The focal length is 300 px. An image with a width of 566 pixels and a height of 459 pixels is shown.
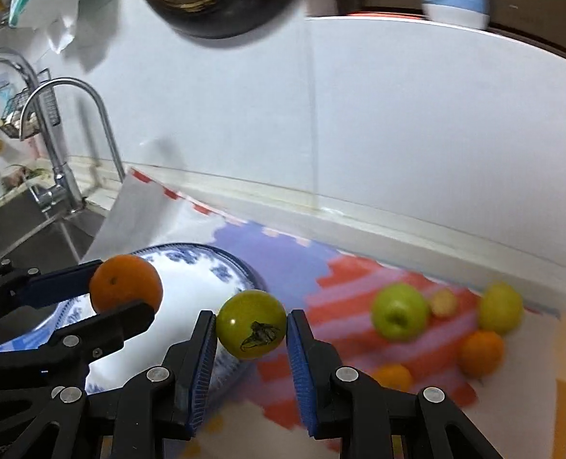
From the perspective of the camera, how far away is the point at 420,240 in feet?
0.899

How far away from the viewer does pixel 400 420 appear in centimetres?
6.3

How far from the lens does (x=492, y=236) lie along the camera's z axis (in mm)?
234

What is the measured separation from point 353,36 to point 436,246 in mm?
208

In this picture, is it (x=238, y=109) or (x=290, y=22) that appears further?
(x=238, y=109)

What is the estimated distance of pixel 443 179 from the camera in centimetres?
23.8

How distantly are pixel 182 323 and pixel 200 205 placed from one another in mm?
182

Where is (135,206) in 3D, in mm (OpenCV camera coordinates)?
(-187, -30, 345)

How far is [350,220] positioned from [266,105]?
14.9 cm

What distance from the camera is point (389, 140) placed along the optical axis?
247 mm

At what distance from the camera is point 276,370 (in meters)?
0.216

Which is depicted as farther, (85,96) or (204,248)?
(85,96)

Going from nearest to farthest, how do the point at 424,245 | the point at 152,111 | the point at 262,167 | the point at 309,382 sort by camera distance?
the point at 309,382 → the point at 424,245 → the point at 262,167 → the point at 152,111

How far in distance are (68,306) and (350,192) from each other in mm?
326

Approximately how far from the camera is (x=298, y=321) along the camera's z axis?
0.108 meters

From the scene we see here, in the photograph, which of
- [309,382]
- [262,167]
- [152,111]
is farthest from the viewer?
[152,111]

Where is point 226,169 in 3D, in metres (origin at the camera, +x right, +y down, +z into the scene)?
(-0.071, -0.078, 0.368)

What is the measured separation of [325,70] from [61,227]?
580mm

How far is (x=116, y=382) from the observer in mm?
193

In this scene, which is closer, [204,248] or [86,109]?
[204,248]

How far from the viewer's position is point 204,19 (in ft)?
0.753

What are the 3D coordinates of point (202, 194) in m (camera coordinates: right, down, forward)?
(-0.110, -0.048, 0.393)

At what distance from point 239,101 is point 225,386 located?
27.9cm
